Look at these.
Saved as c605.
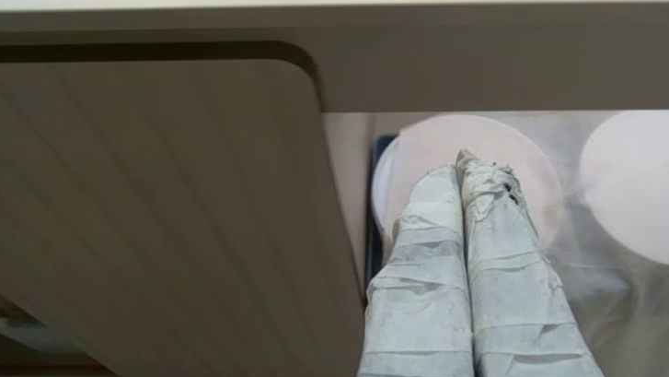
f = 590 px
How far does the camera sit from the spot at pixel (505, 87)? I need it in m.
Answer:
0.358 m.
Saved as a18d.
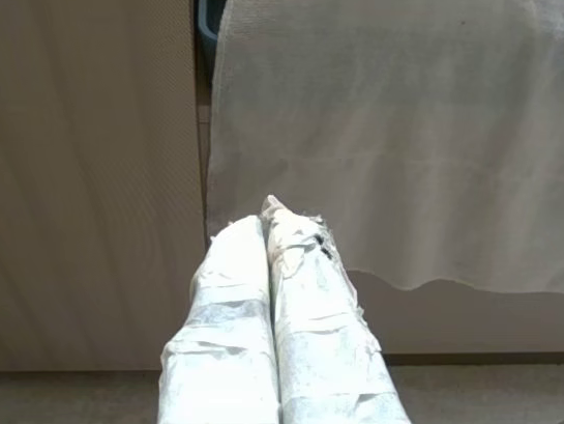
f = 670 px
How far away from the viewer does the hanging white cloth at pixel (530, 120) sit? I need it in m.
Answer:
0.399 m.
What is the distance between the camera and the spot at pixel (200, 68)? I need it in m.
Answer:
0.353 m.
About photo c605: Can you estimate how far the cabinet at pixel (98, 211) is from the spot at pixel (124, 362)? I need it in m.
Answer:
0.452 m.
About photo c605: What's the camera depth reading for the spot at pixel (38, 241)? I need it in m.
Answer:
0.546 m.
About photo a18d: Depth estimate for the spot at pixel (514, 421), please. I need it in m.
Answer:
0.677 m.
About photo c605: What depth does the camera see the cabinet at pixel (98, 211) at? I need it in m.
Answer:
0.494 m.
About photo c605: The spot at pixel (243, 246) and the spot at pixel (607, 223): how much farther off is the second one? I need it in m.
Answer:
0.129 m.
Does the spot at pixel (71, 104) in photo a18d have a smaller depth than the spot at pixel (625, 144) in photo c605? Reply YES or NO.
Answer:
YES.
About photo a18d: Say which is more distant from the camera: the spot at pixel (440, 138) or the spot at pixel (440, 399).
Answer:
The spot at pixel (440, 399).
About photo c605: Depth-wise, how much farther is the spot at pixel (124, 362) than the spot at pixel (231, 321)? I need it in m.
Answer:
0.168 m.
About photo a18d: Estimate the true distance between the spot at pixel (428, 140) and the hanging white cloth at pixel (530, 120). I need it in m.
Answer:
0.056 m.
